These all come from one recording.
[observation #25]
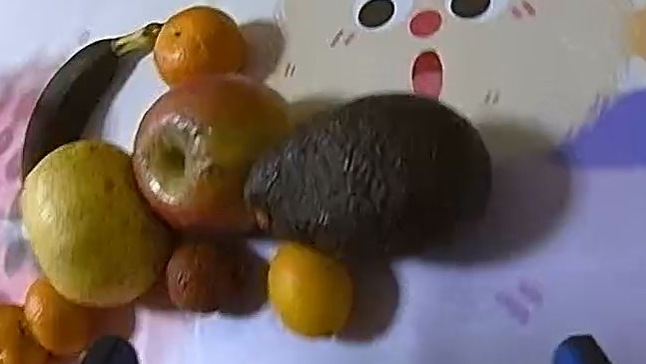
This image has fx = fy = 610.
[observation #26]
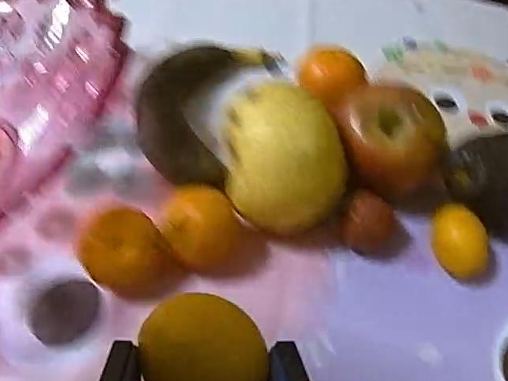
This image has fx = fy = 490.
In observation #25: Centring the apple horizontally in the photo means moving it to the right.
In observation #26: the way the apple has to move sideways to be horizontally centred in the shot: left.
